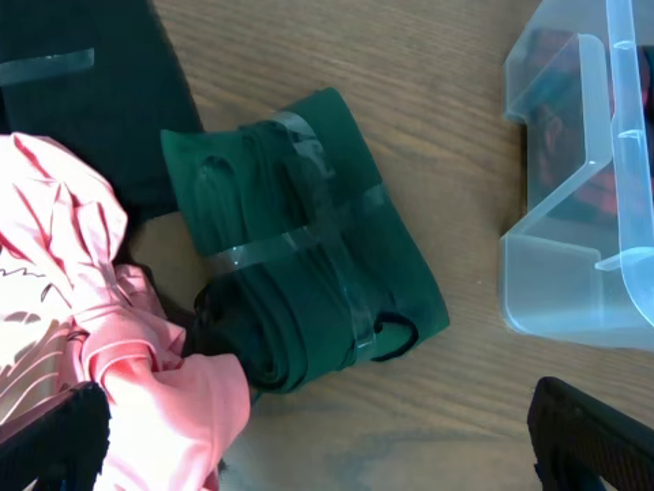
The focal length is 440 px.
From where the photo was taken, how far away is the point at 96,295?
0.224 meters

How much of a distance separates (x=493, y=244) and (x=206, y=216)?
204 mm

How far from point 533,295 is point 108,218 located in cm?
25.4

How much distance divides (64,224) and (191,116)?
111 millimetres

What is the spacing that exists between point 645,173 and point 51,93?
1.022 ft

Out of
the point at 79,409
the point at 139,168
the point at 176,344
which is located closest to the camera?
the point at 79,409

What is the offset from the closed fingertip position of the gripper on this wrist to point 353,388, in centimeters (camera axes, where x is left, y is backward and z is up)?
(-2.1, -18.0, -5.5)

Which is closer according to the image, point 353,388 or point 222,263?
point 222,263

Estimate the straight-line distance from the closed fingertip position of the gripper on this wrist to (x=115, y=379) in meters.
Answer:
0.143

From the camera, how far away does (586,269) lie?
222mm

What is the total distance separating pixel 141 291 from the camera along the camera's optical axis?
25.5 cm

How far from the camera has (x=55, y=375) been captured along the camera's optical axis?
0.192m

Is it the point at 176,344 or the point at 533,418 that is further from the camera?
the point at 176,344

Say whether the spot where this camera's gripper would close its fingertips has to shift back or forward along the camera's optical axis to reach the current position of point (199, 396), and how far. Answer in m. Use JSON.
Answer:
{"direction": "forward", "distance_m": 0.109}

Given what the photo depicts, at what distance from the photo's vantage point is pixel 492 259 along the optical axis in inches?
12.64

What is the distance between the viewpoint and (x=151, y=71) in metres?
0.283

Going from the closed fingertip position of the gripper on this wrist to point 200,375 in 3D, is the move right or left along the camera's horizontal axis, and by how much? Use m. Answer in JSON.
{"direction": "left", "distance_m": 0.056}

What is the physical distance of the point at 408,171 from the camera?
1.082 ft

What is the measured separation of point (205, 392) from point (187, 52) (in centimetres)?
24.9

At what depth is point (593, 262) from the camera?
215 millimetres

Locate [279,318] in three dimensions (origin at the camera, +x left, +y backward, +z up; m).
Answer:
(0.025, -0.229, -0.038)

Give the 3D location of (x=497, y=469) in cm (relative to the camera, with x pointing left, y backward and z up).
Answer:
(-10.6, -27.8, -14.0)

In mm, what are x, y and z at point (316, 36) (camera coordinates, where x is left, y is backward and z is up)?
(9, -352, 167)

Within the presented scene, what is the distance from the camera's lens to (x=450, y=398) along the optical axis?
0.285 meters

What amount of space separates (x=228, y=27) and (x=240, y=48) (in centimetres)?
2.1

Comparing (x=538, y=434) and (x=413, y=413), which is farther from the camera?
(x=413, y=413)

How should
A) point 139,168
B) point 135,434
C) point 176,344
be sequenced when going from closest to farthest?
point 135,434 → point 176,344 → point 139,168
